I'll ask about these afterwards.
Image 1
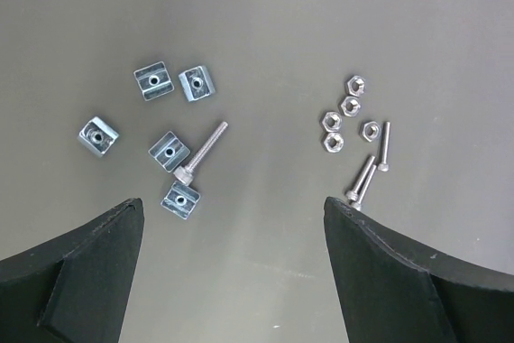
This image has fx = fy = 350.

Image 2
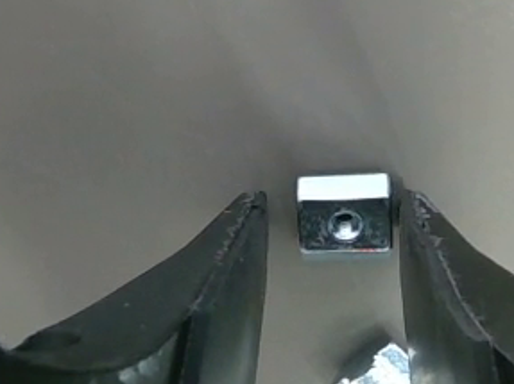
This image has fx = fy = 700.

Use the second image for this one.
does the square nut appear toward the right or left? Right
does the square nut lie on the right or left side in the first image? Left
